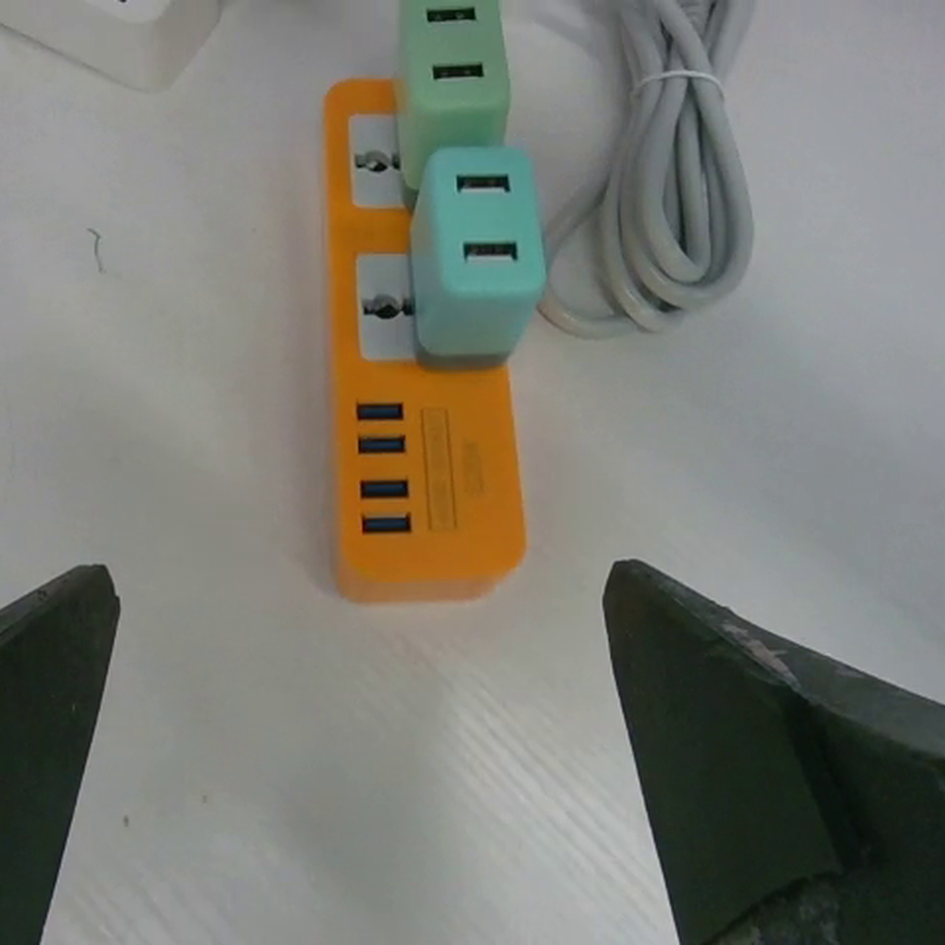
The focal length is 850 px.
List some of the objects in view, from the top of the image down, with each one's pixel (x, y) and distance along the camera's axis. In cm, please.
teal plug adapter: [451, 73]; 21.0 cm
coiled gray cable: [672, 207]; 27.1 cm
teal plug adapter: [479, 262]; 19.1 cm
orange power strip: [430, 506]; 21.9 cm

